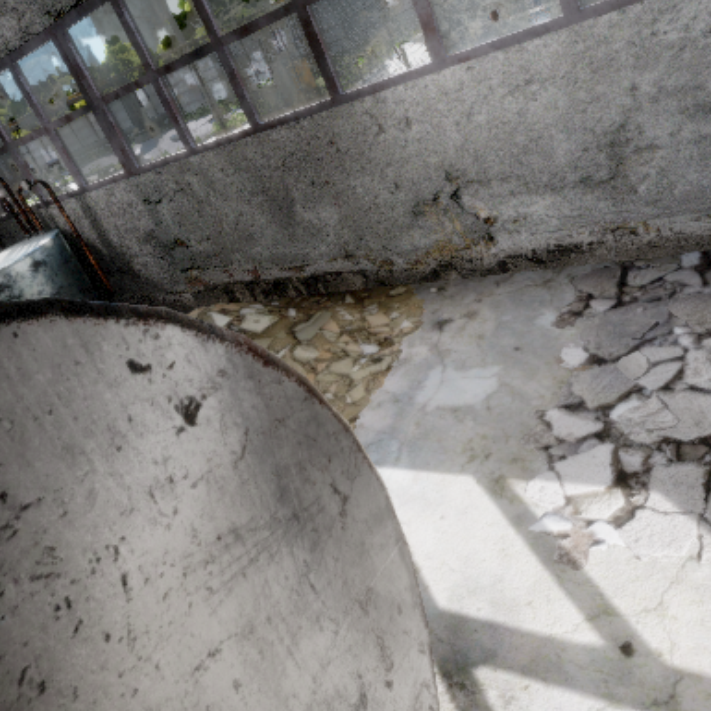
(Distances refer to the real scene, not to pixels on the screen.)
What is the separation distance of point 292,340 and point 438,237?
2254mm

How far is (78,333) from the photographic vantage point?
142 centimetres

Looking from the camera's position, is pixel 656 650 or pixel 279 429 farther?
pixel 656 650

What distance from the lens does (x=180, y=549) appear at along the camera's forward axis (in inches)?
67.1

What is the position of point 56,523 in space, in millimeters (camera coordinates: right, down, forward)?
(-705, 386, 1377)

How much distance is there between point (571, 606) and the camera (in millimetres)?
4140

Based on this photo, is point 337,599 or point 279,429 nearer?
point 279,429

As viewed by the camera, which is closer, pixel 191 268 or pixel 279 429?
pixel 279 429

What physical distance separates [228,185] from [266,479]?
7028 millimetres

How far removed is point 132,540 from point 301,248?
7223 mm

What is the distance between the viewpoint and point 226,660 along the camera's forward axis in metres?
1.86

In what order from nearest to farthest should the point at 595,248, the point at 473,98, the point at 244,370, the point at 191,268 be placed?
the point at 244,370, the point at 473,98, the point at 595,248, the point at 191,268

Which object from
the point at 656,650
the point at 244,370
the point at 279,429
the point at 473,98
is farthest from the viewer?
the point at 473,98

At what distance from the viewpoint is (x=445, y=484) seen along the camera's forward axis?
5228mm

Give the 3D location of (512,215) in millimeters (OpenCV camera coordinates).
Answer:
(1774, -1664, 6950)

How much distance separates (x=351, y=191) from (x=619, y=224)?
10.1 feet

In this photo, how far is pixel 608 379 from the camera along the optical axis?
5.52 meters

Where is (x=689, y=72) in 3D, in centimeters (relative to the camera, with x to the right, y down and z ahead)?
(297, -257, 542)

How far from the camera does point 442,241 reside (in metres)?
7.53

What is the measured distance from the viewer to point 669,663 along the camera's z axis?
3.74 metres

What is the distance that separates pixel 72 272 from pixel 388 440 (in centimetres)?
734

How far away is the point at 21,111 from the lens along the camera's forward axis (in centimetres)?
5920

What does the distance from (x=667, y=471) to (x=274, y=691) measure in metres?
3.55
